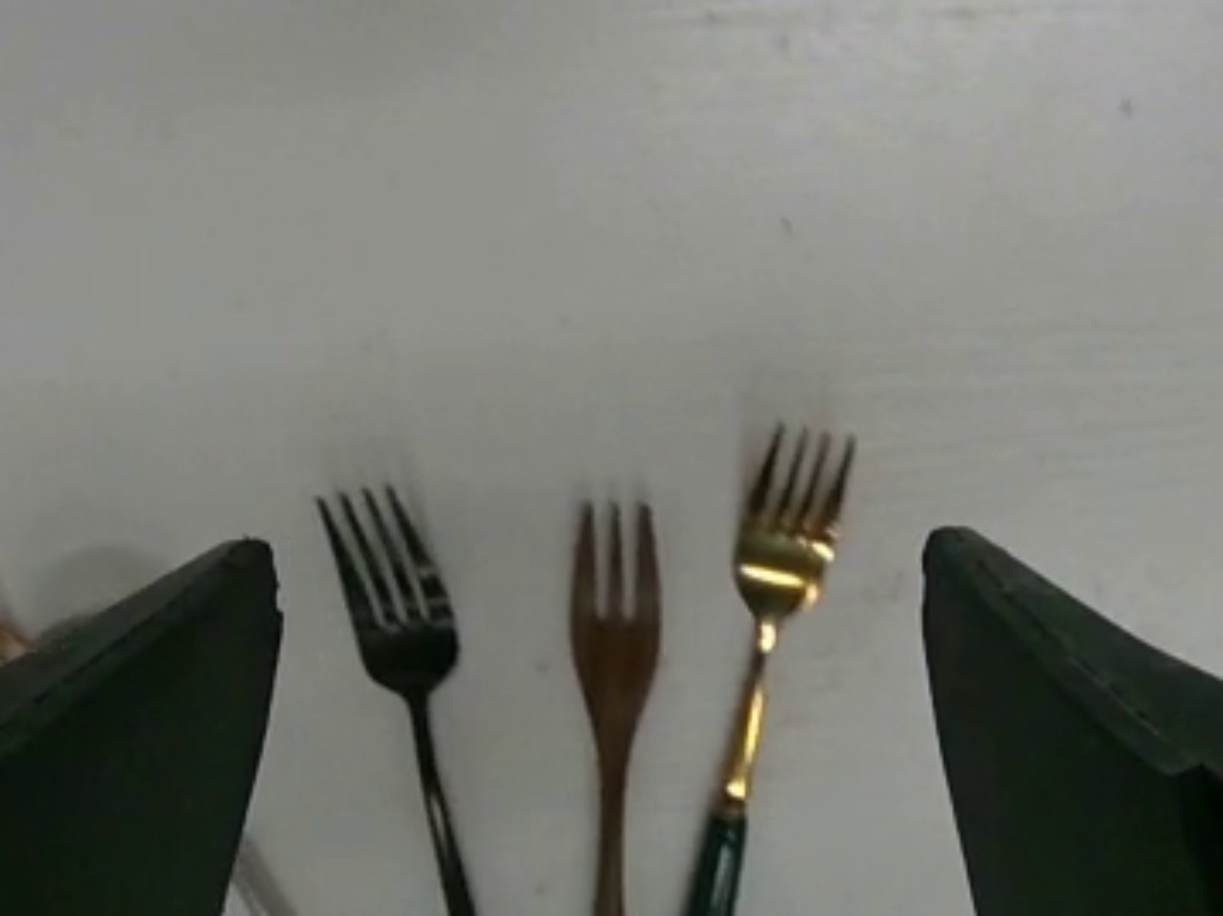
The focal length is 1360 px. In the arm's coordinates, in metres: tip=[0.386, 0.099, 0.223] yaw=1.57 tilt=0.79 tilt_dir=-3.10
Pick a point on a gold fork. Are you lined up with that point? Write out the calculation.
Gold fork: at (787, 534)
Going straight down, the gripper lands at: (664, 401)
Error right in the image ≈ 0.031 m
Error up in the image ≈ -0.034 m
Image right, in the arm's axes = (cos(yaw), sin(yaw)) = (cos(1.57), sin(1.57)) = (0.001, 1.000)
Image up, in the arm's axes = (-sin(yaw), cos(yaw)) = (-1.000, 0.001)
Move = error right × image right + error up × image up = 0.031 × (0.001, 1.000) + (-0.034) × (-1.000, 0.001) = (0.034, 0.031) m
Goal = tip + move = (0.386, 0.099) + (0.034, 0.031) = (0.420, 0.130) m
Distance to move = √(0.034² + 0.031²) = 0.046 m
Lined up (within 0.02 m)? 0.046 ≥ 0.02, so no
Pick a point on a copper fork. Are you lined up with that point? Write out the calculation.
Copper fork: at (613, 620)
Going straight down, the gripper lands at: (664, 401)
Error right in the image ≈ -0.014 m
Error up in the image ≈ -0.057 m
Image right, in the arm's axes = (cos(yaw), sin(yaw)) = (cos(1.57), sin(1.57)) = (0.001, 1.000)
Image up, in the arm's axes = (-sin(yaw), cos(yaw)) = (-1.000, 0.001)
Move = error right × image right + error up × image up = -0.014 × (0.001, 1.000) + (-0.057) × (-1.000, 0.001) = (0.057, -0.014) m
Goal = tip + move = (0.386, 0.099) + (0.057, -0.014) = (0.443, 0.085) m
Distance to move = √(0.057² + (-0.014)²) = 0.059 m
Lined up (within 0.02 m)? 0.059 ≥ 0.02, so no
